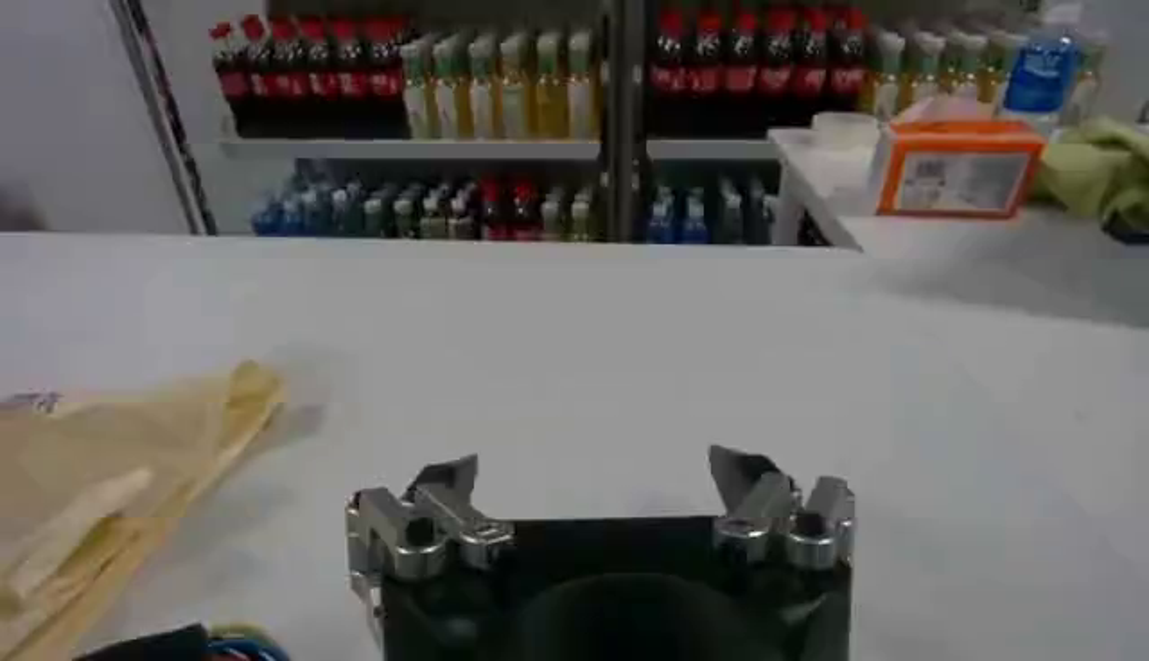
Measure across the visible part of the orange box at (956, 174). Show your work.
Actual size ≈ 10.3 cm
Edge pixels: (956, 121), (956, 216)
Size in pixels = 216 - 121 = 95 px
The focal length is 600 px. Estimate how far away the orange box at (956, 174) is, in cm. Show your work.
Depth = focal length * actual size / size in pixels = 600 * 10.3 / 95 = 65.1 cm
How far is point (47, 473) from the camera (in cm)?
33.6
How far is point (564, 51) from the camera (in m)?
1.259
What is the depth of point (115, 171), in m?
2.126
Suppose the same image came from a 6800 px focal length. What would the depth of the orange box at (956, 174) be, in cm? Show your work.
Depth = focal length * actual size / size in pixels = 6800 * 10.3 / 95 = 737.3 cm
